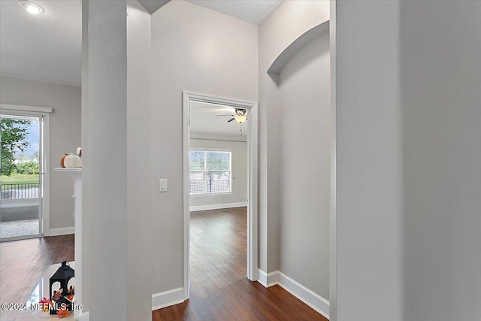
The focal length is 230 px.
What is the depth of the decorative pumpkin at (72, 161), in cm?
204.3
